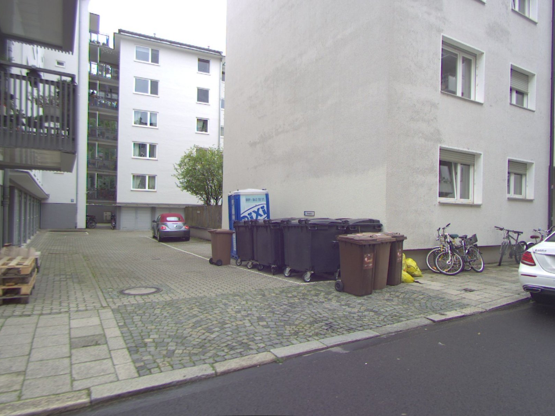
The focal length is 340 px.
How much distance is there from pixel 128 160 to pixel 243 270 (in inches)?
978

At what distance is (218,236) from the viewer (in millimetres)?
10279

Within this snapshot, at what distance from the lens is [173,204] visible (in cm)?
3097

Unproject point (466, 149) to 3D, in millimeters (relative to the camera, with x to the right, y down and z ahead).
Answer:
(5364, -1595, 10064)

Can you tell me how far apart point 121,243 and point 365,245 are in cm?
1325

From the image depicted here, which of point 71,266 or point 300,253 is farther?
point 71,266

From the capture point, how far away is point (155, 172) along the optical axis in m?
30.7

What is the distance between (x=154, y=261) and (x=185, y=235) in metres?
8.56

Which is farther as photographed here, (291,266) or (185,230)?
(185,230)

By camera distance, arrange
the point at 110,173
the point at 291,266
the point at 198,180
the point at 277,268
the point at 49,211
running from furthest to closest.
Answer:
the point at 110,173 > the point at 49,211 > the point at 198,180 > the point at 277,268 > the point at 291,266

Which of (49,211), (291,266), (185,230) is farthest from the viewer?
(49,211)

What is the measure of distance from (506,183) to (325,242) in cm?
797

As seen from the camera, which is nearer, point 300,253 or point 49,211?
point 300,253

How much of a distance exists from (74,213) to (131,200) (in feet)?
15.1

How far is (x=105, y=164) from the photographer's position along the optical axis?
34.5m

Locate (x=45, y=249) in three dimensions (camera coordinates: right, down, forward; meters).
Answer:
(-8.72, 1.52, 12.39)

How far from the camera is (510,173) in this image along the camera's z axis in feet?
39.8

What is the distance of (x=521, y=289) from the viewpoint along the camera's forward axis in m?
6.07

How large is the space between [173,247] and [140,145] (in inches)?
891

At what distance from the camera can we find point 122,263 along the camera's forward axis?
9786 millimetres

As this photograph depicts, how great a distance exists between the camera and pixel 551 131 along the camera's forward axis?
12697mm

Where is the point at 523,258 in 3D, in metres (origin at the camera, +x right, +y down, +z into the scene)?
(4.06, 0.80, 5.88)

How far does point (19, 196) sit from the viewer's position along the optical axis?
13001mm
